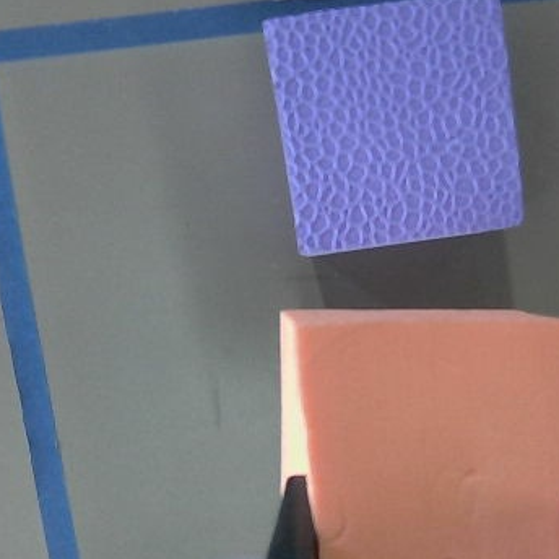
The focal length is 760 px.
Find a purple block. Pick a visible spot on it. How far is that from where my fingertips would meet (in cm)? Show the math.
Where the fingertips would meet: pixel (441, 513), depth ≈ 15.9 cm
Purple block: pixel (394, 91), depth ≈ 19.0 cm
Ahead = object depth - fingertip depth = 19.0 - 15.9 = 3.1 cm
Right of the fingertips ≈ -1.0 cm
Down from the fingertips ≈ -9.8 cm
Total distance = sqrt(ahead^2 + right^2 + down^2) = sqrt(3.1^2 + (-1.0)^2 + (-9.8)^2) = 10.3 cm
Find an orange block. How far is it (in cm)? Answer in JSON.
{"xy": [447, 433], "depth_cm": 13.4}
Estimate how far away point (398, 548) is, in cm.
13.4
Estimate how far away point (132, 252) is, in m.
0.251
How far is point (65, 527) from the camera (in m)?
0.260
